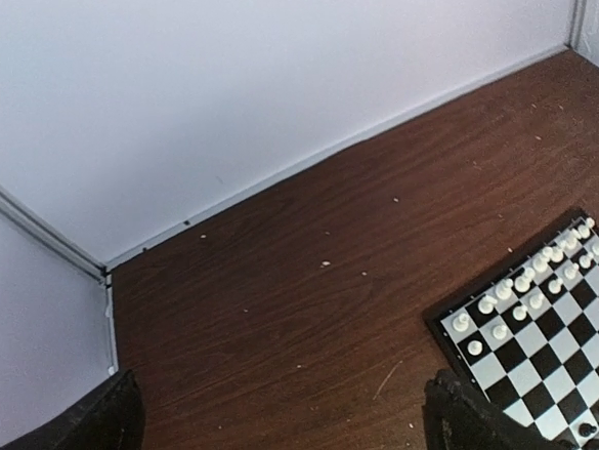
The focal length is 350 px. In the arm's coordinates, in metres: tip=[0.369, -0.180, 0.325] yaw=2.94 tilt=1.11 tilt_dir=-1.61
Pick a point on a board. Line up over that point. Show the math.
Board: at (539, 373)
Where the gripper would land: (370, 426)
Offset right in the image: about 0.197 m
Offset up in the image: about 0.020 m
Image right, in the arm's axes = (cos(yaw), sin(yaw)) = (cos(2.94), sin(2.94)) = (-0.980, 0.200)
Image up, in the arm's axes = (-sin(yaw), cos(yaw)) = (-0.200, -0.980)
Move = offset right * image right + offset up * image up = 0.197 * (-0.980, 0.200) + 0.020 * (-0.200, -0.980) = (-0.197, 0.020) m
Target = tip + move = (0.369, -0.180) + (-0.197, 0.020) = (0.172, -0.160) m
Length of the move = sqrt((-0.197)^2 + 0.020^2) = 0.198 m
Already lined up (within 0.02 m)? 0.198 >= 0.02, so no
